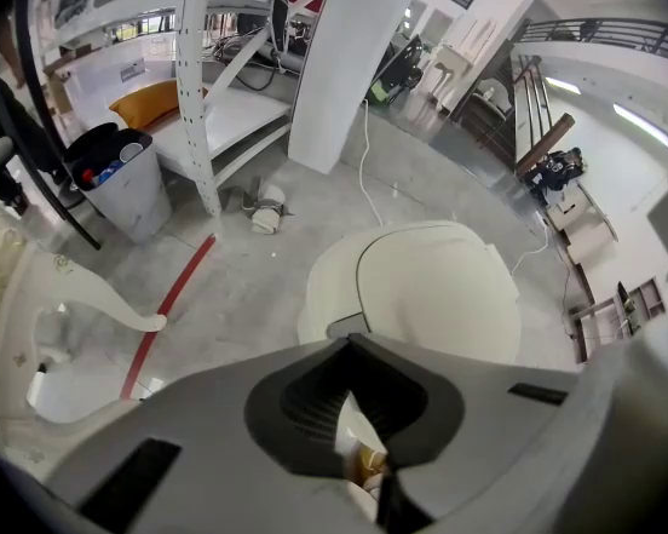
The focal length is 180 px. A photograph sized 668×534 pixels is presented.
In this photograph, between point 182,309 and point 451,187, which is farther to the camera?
point 451,187

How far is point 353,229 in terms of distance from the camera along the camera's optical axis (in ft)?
2.139

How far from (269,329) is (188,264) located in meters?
0.282

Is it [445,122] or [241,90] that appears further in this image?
[445,122]

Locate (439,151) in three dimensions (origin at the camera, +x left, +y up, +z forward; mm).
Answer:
(-468, 501, 638)

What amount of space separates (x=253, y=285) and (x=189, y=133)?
15.24 inches

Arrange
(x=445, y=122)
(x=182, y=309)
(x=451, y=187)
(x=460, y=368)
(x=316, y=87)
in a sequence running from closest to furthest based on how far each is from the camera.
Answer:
(x=460, y=368)
(x=182, y=309)
(x=316, y=87)
(x=451, y=187)
(x=445, y=122)

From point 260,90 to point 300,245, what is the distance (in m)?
0.767

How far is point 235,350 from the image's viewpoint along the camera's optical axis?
0.387 metres

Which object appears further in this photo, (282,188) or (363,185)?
(363,185)

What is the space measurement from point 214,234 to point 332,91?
1.946 feet

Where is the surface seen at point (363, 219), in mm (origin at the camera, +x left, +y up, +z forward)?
(-116, 184, 687)

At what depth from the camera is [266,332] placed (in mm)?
427

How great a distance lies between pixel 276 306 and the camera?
1.507 feet

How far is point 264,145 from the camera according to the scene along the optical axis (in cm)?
55.6

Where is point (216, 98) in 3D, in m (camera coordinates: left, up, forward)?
(0.507, 0.683, 0.501)

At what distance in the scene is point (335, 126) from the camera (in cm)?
55.4

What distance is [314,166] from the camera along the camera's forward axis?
0.718 metres

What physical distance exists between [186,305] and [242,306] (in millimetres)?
143

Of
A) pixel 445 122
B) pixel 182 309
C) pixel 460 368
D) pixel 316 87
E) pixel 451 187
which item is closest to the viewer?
pixel 460 368

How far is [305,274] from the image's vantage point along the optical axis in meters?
0.522

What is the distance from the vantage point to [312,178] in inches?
27.49

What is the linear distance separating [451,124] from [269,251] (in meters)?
2.217
